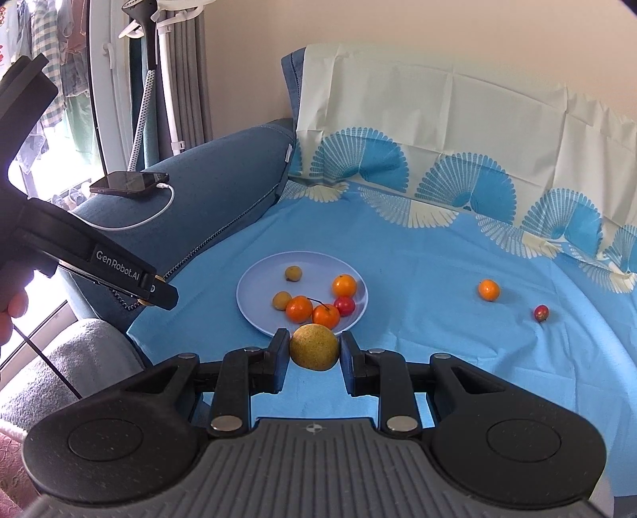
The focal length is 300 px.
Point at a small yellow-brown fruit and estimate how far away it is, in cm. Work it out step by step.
Location: (315, 349)
Edge pixels: (310, 369), (319, 325)
Span in the image = √((319 - 310)² + (369 - 325)²) = 45 px
Actual span ≈ 2.0 cm
Depth = focal length · actual span / span in the image = 300 · 2.0 / 45 = 13.3 cm
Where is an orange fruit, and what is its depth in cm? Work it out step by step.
Location: (343, 286)
Edge pixels: (332, 285), (356, 285)
Span in the image = 356 - 332 = 24 px
Actual span ≈ 3.6 cm
Depth = focal length · actual span / span in the image = 300 · 3.6 / 24 = 45.0 cm
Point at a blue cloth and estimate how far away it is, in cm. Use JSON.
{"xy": [397, 274], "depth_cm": 51.2}
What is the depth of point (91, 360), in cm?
25.3
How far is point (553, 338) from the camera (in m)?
0.372
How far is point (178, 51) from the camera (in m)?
0.748
